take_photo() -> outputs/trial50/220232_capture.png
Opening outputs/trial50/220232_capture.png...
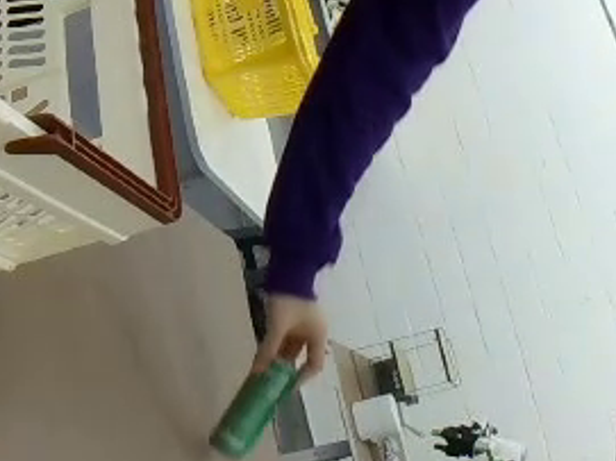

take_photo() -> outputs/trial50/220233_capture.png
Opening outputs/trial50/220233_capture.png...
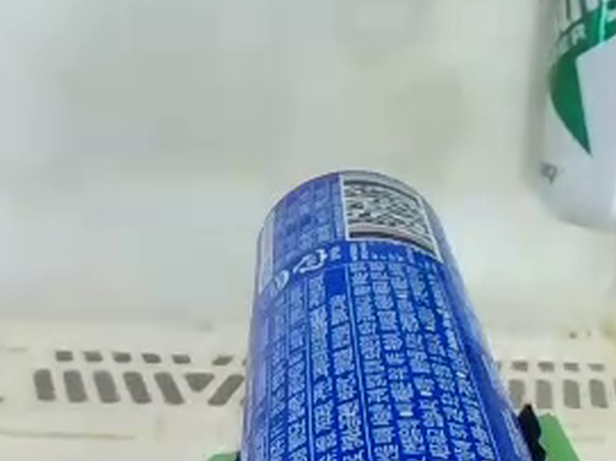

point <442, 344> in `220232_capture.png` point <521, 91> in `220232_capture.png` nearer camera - point <442, 344> in `220232_capture.png`
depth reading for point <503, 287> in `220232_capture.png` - 4.34 metres
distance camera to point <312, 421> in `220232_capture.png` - 4.49 metres
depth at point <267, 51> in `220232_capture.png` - 1.43 metres
